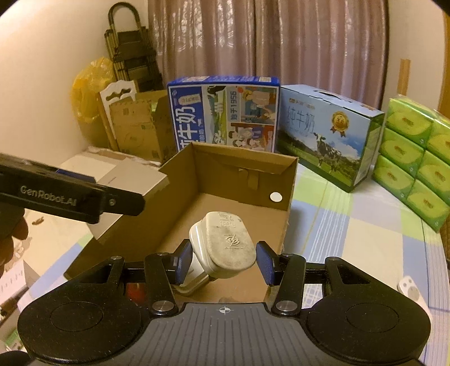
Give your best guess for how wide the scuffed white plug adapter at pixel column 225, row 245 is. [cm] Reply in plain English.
From the image, the width of the scuffed white plug adapter at pixel column 225, row 245 is estimated at 3.8 cm.
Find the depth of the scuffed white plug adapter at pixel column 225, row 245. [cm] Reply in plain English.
Relative to the camera, the scuffed white plug adapter at pixel column 225, row 245 sits at a depth of 12.5 cm.
